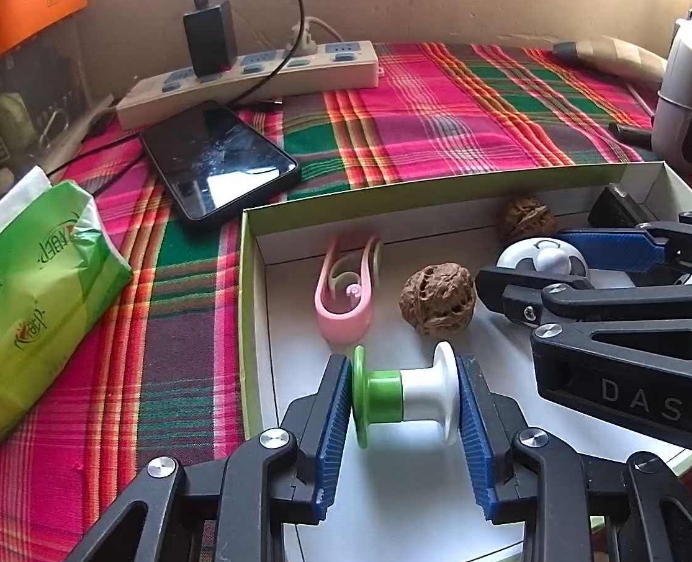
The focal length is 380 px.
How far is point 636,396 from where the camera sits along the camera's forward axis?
0.058 meters

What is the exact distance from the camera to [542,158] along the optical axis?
8.96 inches

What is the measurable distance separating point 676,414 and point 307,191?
0.200 m

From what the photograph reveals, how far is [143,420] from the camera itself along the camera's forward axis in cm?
13.7

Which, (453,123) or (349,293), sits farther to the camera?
(453,123)

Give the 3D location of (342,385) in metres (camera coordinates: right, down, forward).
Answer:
(-0.001, 0.029, 0.105)

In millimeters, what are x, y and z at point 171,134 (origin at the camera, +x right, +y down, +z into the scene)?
(-141, -112, 263)

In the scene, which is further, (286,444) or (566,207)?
(566,207)

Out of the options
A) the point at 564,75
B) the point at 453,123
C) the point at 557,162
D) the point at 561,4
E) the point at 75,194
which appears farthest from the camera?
the point at 561,4

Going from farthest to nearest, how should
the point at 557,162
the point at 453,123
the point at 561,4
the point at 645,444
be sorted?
1. the point at 561,4
2. the point at 453,123
3. the point at 557,162
4. the point at 645,444

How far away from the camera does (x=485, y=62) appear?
1.167ft

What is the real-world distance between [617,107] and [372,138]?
27.6cm

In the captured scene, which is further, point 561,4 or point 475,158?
point 561,4

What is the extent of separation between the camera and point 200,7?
0.869ft

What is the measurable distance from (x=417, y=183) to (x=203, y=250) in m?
0.115

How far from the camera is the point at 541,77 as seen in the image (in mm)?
334

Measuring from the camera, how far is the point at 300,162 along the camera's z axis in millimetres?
234

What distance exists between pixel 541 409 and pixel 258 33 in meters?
0.483

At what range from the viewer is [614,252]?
134 mm

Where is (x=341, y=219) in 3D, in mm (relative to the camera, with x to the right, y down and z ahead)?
(-2, -27, 166)

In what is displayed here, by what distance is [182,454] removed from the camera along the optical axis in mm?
127

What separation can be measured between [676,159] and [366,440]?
30.4cm

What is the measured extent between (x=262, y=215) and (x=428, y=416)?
0.103 metres
